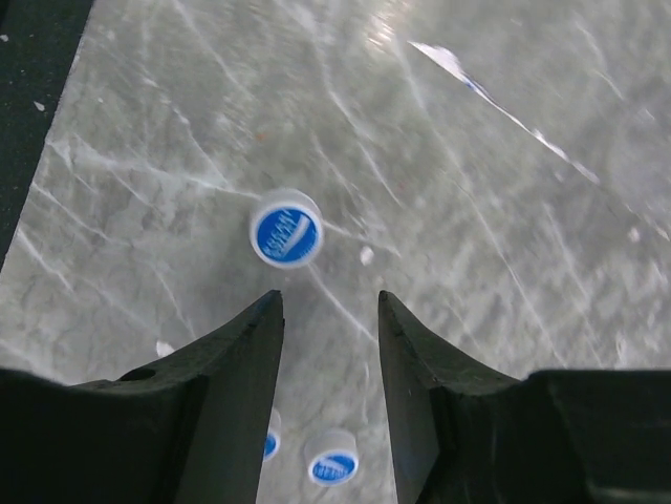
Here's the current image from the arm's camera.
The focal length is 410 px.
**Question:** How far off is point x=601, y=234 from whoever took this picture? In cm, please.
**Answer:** Maybe 20.8 cm.

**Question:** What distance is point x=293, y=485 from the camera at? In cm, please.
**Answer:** Point x=293, y=485 sits about 25.3 cm away.

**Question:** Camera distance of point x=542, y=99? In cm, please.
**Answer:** About 17.2 cm.

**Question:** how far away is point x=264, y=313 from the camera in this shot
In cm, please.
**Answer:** It's 11.7 cm away.

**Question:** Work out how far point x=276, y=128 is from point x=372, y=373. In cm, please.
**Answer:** Close to 13.7 cm.

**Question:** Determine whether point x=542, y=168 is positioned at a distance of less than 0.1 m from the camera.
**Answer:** No.

